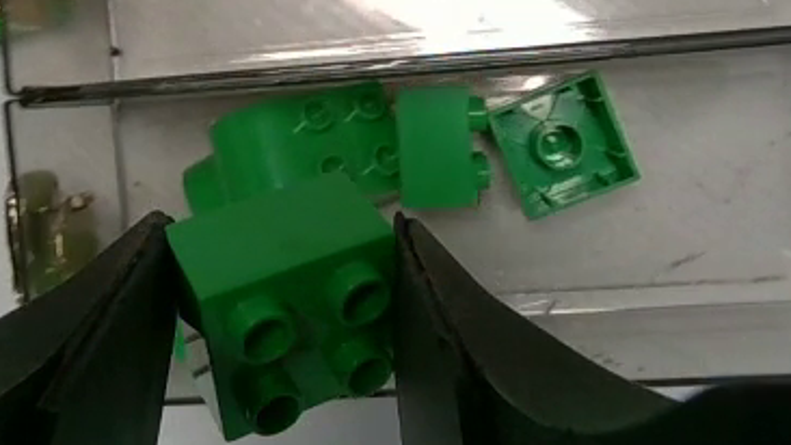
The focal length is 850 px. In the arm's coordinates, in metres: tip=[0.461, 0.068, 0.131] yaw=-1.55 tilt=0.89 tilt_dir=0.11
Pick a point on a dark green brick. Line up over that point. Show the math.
Dark green brick: pixel (286, 325)
Spot straight below the gripper: (286, 236)
Offset right in the image ~ 0.005 m
Offset up in the image ~ -0.010 m
Image right, in the arm's axes = (cos(yaw), sin(yaw)) = (cos(-1.55), sin(-1.55)) = (0.021, -1.000)
Image up, in the arm's axes = (-sin(yaw), cos(yaw)) = (1.000, 0.021)
Move = offset right * image right + offset up * image up = 0.005 * (0.021, -1.000) + (-0.010) * (1.000, 0.021) = (-0.010, -0.005) m
New position = tip + move = (0.461, 0.068) + (-0.010, -0.005) = (0.451, 0.063) m
Length of the move = sqrt((-0.010)**2 + (-0.005)**2) = 0.011 m
Lined up to begin with (within 0.02 m)? 0.011 < 0.02, so yes
